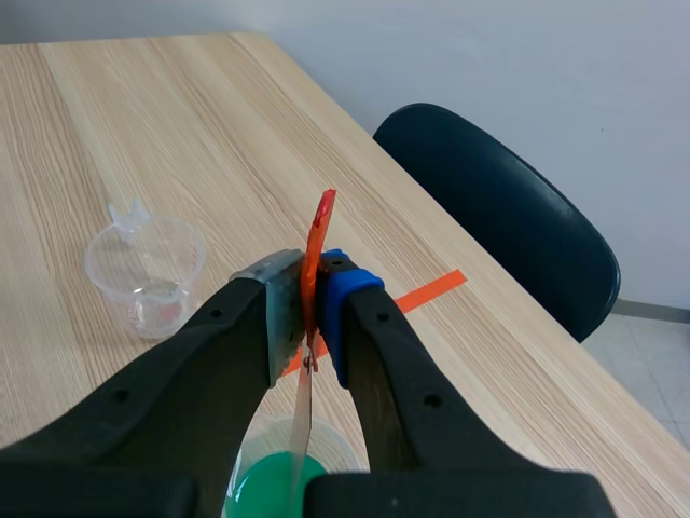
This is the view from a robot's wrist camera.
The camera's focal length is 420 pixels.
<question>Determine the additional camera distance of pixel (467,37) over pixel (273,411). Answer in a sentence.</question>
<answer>Pixel (467,37) is farther from the camera than pixel (273,411) by 46.5 cm.</answer>
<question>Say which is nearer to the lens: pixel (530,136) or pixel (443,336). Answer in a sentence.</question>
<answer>Of pixel (530,136) and pixel (443,336), the shallower in depth is pixel (443,336).</answer>
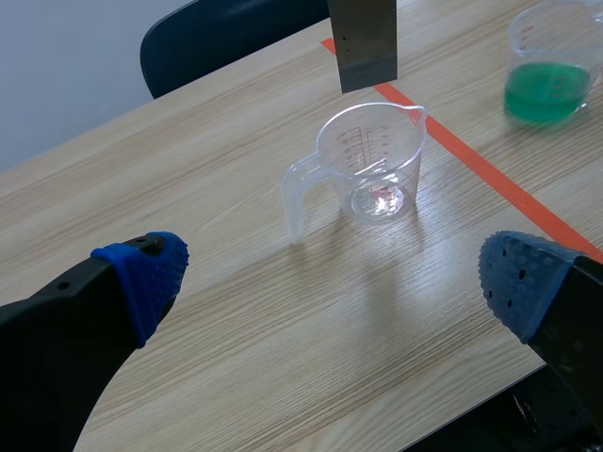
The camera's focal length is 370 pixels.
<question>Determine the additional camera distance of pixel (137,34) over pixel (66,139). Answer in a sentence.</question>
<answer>Pixel (137,34) is farther from the camera than pixel (66,139) by 18.4 cm.</answer>
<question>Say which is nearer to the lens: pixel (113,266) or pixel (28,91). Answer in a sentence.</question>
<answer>Of pixel (113,266) and pixel (28,91), the shallower in depth is pixel (113,266).</answer>
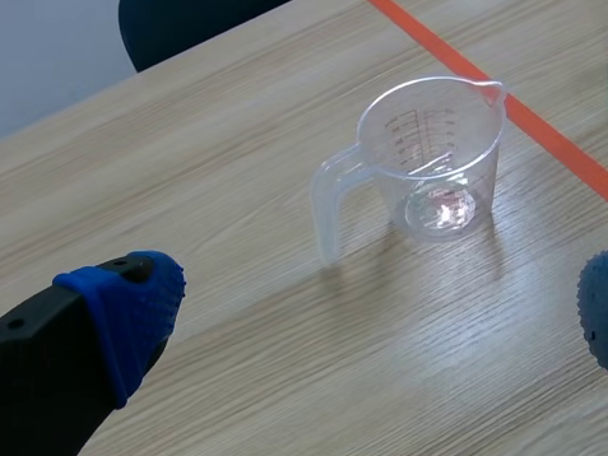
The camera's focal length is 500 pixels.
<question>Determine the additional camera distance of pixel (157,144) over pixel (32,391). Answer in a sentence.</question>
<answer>Pixel (157,144) is farther from the camera than pixel (32,391) by 45.7 cm.</answer>
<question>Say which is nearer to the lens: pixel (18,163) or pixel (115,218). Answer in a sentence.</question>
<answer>Of pixel (18,163) and pixel (115,218), the shallower in depth is pixel (115,218).</answer>
